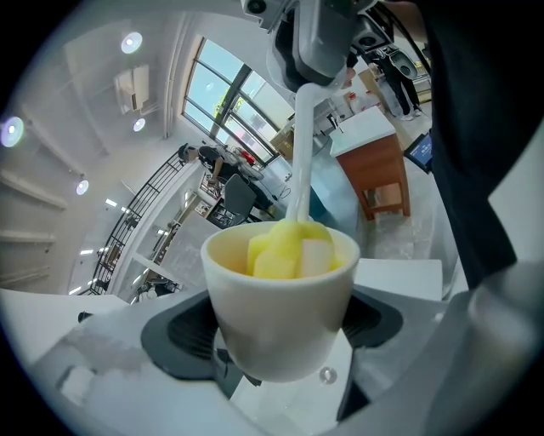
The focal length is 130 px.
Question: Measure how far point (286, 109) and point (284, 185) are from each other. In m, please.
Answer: Straight line: 2.440 m.

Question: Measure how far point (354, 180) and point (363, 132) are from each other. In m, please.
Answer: Straight line: 0.329 m.

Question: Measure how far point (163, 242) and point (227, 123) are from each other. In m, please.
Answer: Straight line: 5.571 m.

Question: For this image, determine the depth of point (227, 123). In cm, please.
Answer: It's about 376.2 cm away.

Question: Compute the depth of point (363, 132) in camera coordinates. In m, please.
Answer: The camera is 0.606 m from point (363, 132).

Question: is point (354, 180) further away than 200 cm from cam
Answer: no

